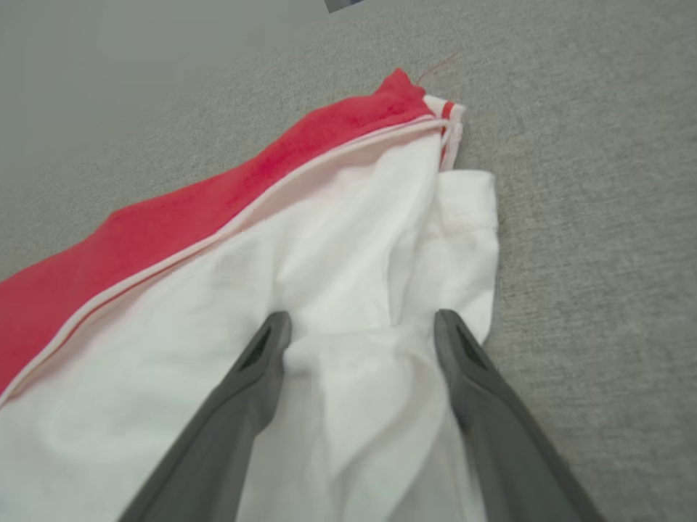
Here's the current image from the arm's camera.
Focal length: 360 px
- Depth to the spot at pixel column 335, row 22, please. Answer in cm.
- Its depth is about 23.7 centimeters.
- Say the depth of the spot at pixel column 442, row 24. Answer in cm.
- The spot at pixel column 442, row 24 sits about 18.2 centimeters away.
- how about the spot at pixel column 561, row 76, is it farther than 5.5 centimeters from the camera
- Yes.
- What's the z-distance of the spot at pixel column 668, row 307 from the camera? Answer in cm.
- Its depth is about 8.0 centimeters.
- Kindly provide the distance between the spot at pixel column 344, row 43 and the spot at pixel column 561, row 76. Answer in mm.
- Estimated: 127 millimeters.
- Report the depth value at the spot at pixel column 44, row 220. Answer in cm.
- The camera is 21.3 centimeters from the spot at pixel column 44, row 220.
